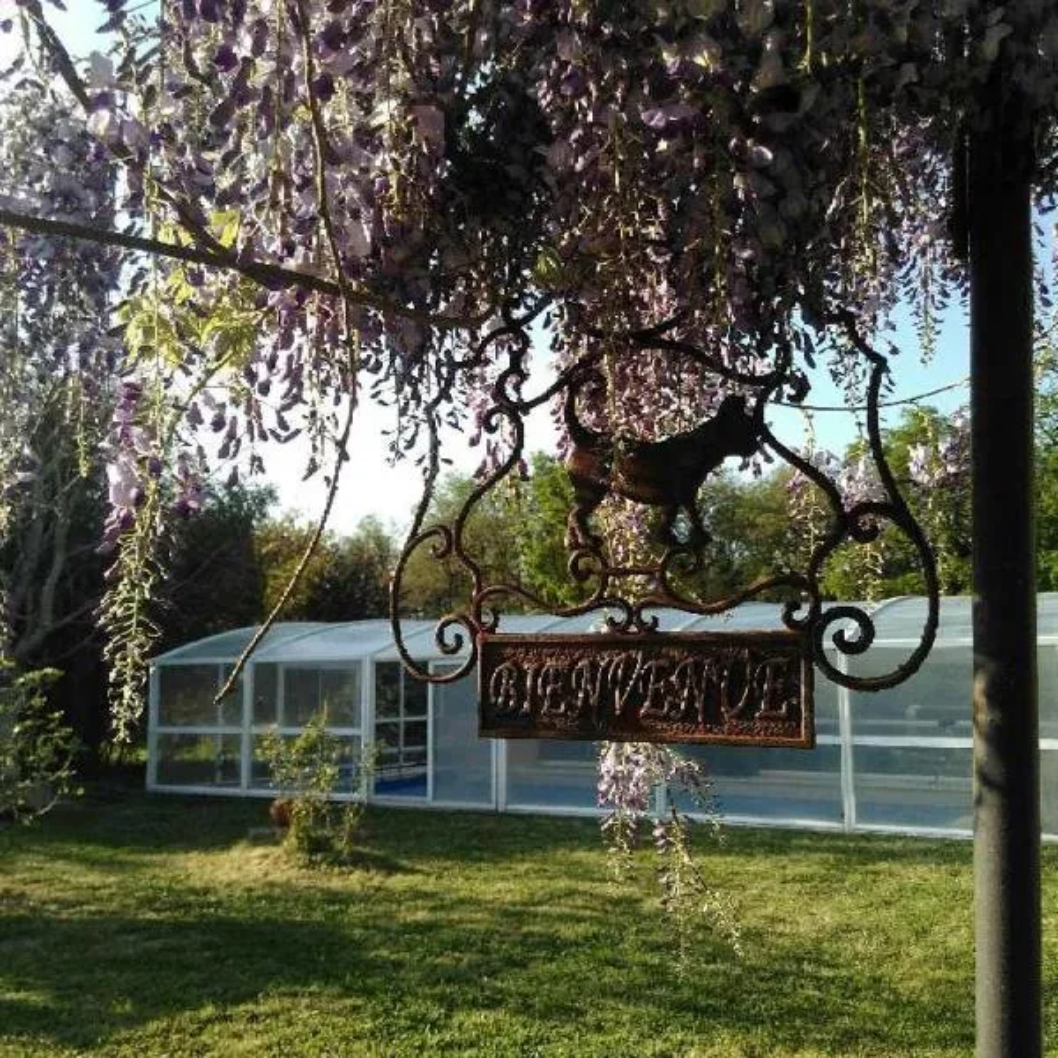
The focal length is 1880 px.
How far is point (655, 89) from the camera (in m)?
1.421
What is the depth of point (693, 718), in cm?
141.0
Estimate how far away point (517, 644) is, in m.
1.483
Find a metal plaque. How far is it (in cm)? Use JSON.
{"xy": [648, 688], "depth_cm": 142.8}
